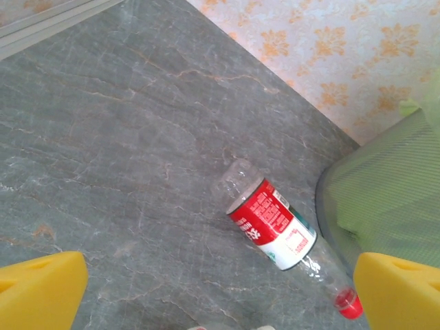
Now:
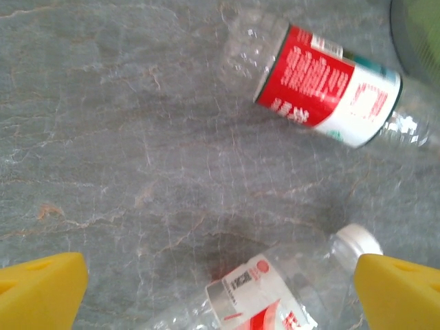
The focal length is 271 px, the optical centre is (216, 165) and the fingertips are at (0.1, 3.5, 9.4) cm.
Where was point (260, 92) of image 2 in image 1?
[235, 210]
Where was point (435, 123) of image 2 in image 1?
[334, 277]
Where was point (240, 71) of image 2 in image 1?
[228, 192]
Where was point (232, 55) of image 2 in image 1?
[227, 180]
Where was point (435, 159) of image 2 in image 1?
[329, 301]
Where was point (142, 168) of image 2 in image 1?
[132, 228]
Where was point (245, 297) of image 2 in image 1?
out of view
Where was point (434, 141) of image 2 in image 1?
[330, 288]
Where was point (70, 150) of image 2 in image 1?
[86, 193]
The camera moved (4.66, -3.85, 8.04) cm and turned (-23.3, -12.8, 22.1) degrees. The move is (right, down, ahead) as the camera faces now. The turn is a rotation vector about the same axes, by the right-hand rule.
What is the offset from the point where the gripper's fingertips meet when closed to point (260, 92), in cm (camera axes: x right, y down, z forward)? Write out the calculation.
Match in image 1: (235, 210)
Lens distortion: small
Without the rotation = (235, 210) rotated by (23.3, 12.8, -22.1) degrees = (293, 76)
Parallax in x = 293 - 260 = 33 px
Pixels from centre = 293 - 216 = 77 px
Depth = (focal length * move right - pixels from centre * move ahead) / parallax = (271 * 4.66 - 77 * 8.04) / 33 = (1262.86 - 619.08) / 33 = 643.78 / 33 = 19.5 cm
Right of the camera = (x - centre x) * depth / focal length = (260 - 216) * 19.5 / 271 = 3.2 cm
Down from the camera = (y - centre y) * depth / focal length = (92 - 165) * 19.5 / 271 = -5.3 cm
From the fingertips = (right, down, depth) - fingertips = (3.2, -5.3, 19.5) - (0.1, 3.5, 9.4) = (3.1, -8.8, 10.1) cm
Between the fingers? no
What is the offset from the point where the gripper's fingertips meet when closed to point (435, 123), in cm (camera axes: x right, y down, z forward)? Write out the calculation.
Match in image 1: (334, 277)
Lens distortion: too large to triangulate
Estimated depth ≈ 20.7 cm
Right of the camera ≈ 16.9 cm
Down from the camera ≈ -3.3 cm
From the fingertips = (right, down, depth) - fingertips = (16.9, -3.3, 20.7) - (0.1, 3.5, 9.4) = (16.8, -6.8, 11.3) cm
Between the fingers? no
